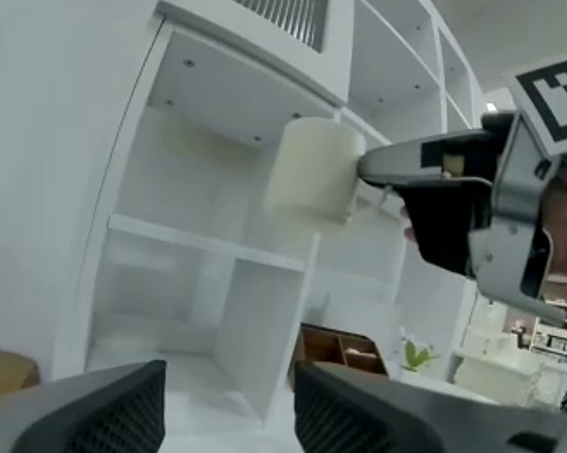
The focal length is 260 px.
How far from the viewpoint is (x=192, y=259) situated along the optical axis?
1.848ft

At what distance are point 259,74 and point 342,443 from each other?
37.8 centimetres

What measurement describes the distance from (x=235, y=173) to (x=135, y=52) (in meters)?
0.388

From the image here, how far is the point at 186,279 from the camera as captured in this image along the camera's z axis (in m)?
0.555

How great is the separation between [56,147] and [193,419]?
0.569 meters

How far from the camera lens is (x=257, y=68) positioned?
316mm

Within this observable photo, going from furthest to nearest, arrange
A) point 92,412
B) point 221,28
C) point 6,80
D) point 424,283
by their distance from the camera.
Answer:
point 424,283, point 6,80, point 221,28, point 92,412

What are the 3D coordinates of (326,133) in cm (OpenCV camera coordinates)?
(3.8, -7.9, 22.1)

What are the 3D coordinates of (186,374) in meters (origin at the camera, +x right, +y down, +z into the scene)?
(-0.160, 0.261, 0.390)

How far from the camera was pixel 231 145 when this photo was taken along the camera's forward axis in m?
0.600

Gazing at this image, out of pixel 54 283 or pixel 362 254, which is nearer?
pixel 54 283

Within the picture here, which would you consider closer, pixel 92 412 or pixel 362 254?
pixel 92 412

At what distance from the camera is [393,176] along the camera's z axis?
0.652 ft

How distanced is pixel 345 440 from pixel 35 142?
0.653 m

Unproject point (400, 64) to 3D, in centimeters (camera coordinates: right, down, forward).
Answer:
(32.5, -42.6, 63.3)

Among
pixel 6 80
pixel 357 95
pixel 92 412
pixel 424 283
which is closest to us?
pixel 92 412

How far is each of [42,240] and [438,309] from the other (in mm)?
1129

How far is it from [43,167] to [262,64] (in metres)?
0.469

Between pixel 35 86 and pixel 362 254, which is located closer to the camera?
pixel 35 86

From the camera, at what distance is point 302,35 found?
1.143 ft

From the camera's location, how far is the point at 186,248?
557mm

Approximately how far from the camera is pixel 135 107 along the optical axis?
230mm

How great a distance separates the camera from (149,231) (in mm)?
241
